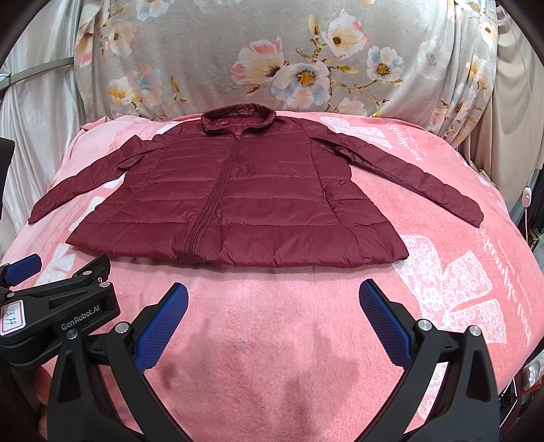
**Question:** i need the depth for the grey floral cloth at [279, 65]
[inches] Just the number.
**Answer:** 21.8

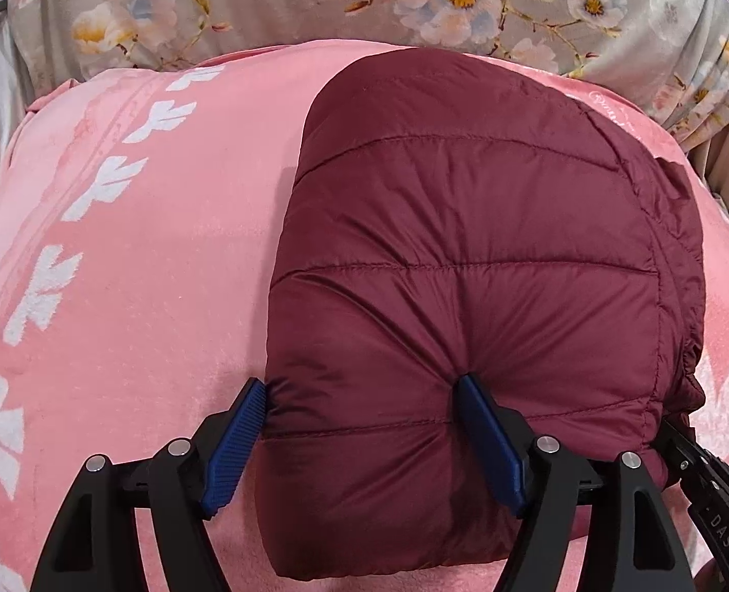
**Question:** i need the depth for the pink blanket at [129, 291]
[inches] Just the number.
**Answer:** 7.0

